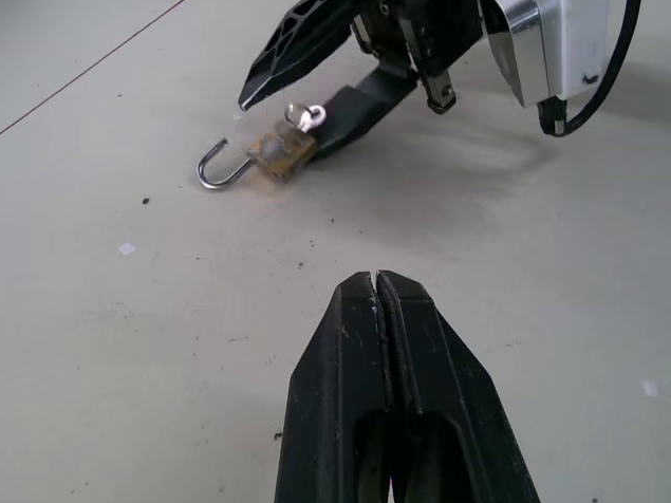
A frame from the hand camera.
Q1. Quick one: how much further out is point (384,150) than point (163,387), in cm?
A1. Close to 7.5 cm.

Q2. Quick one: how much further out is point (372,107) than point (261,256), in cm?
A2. Close to 2.7 cm.

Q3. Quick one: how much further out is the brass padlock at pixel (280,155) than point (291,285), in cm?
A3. Close to 2.8 cm.

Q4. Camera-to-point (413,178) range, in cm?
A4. Close to 19.1 cm.

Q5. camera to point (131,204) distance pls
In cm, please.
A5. 17.4 cm or so.

